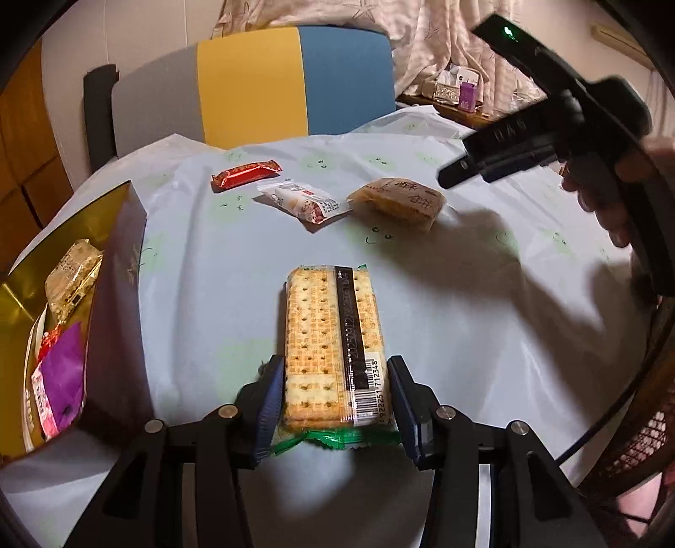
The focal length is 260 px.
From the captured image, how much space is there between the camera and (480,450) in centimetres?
6.1

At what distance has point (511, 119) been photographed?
9.1 cm

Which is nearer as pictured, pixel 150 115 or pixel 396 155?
pixel 396 155

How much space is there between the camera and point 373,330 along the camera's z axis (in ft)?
0.398

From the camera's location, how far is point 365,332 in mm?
120

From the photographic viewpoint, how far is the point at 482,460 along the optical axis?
6.1 centimetres

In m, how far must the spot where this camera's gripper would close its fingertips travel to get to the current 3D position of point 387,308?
0.049

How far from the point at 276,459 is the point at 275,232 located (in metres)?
0.167

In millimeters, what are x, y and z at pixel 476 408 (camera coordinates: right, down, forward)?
(74, 60, 112)

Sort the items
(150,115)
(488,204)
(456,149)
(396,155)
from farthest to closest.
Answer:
(150,115) → (456,149) → (396,155) → (488,204)

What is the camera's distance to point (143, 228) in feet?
0.670

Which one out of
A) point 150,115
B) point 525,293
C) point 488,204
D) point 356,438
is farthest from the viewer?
point 150,115

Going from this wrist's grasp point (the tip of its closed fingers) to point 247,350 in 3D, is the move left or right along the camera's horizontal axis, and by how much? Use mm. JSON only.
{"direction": "left", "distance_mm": 48}

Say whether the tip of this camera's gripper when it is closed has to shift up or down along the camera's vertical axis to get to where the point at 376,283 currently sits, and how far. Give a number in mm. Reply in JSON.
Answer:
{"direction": "up", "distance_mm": 42}

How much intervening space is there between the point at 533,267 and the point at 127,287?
0.332 meters

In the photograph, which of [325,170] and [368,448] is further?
[325,170]

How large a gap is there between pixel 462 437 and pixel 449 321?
96 millimetres

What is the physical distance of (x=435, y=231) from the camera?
0.214 meters

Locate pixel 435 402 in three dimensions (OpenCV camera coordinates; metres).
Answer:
(0.036, 0.039, 0.082)

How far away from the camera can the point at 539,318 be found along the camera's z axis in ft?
0.492

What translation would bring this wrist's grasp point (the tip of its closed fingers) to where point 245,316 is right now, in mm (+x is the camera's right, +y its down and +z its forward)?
(-54, -21, 19)

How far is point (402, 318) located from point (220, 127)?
36.33 inches

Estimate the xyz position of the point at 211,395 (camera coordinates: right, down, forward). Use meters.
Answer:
(-0.063, 0.052, 0.116)

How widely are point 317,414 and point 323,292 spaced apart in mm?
62

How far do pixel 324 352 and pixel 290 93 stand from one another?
0.947m

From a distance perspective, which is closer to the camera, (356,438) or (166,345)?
(356,438)

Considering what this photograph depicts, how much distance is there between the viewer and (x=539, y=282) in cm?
17.6
